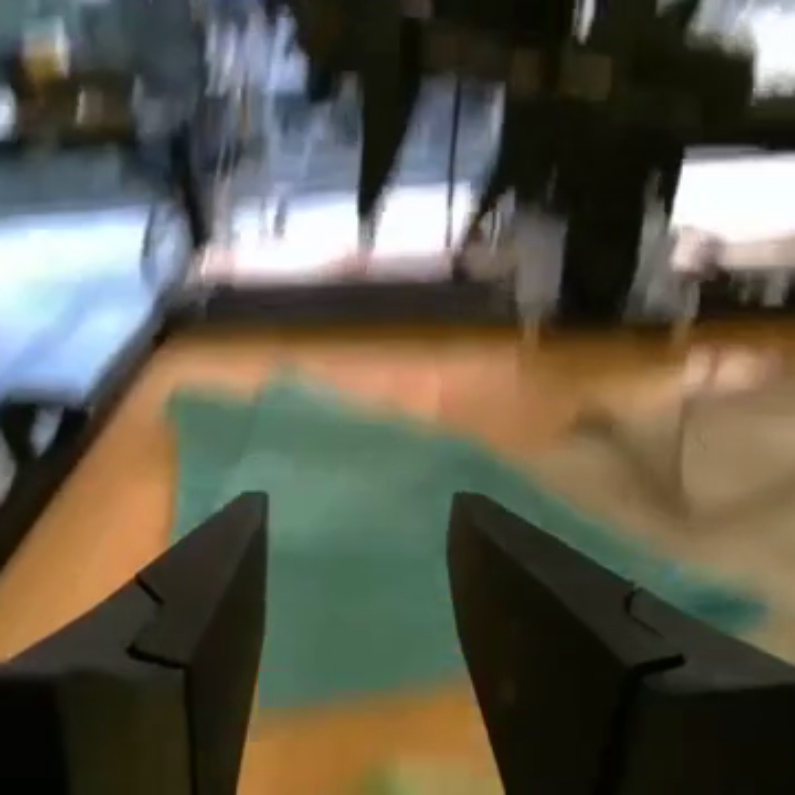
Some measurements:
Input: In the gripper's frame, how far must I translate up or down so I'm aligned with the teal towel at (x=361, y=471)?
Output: Move the gripper 0.135 meters down.
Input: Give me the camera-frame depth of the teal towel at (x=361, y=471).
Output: 0.445 meters, roughly.
